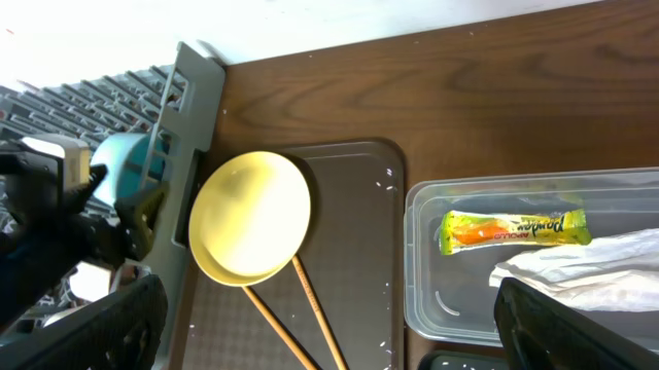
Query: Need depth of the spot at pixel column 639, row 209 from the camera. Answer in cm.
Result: 31.8 cm
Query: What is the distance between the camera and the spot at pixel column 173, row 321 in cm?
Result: 45.4 cm
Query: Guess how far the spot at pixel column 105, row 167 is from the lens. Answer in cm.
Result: 39.4 cm
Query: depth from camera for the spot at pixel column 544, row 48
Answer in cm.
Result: 40.6 cm
